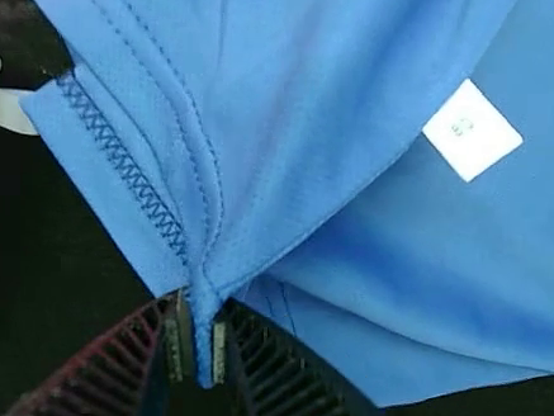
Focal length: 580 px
Taking depth into account, pixel (x=309, y=99) and pixel (x=451, y=42) are 3.8 cm apart.
Taking depth into account, pixel (x=19, y=19) and pixel (x=64, y=294) are 9.3 cm apart.
Taking depth into account, pixel (x=140, y=1) and pixel (x=544, y=13) are 10.2 cm apart.
